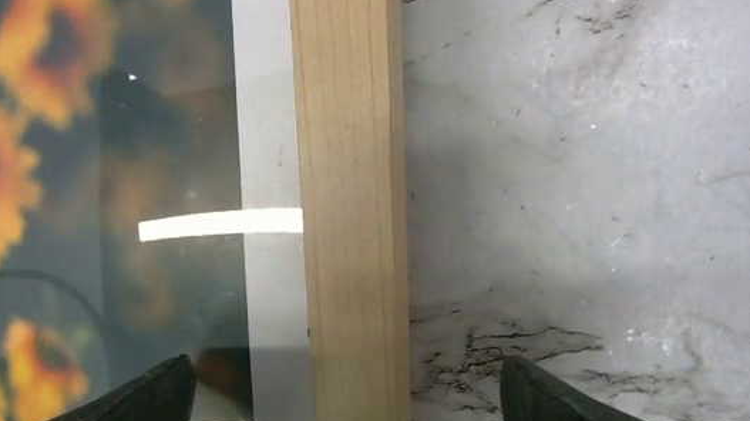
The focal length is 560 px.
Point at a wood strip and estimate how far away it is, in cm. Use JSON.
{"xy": [347, 7], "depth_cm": 13.0}
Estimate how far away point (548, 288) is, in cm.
16.3
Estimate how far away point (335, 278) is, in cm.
13.6
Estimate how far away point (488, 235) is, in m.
0.164
